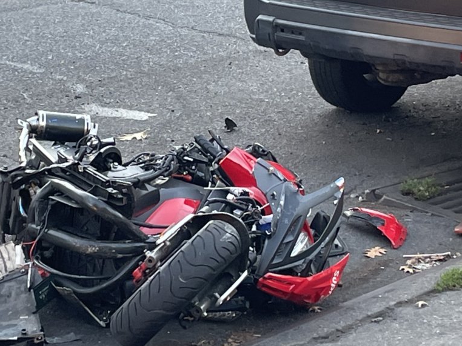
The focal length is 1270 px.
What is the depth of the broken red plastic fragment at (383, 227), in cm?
527.7
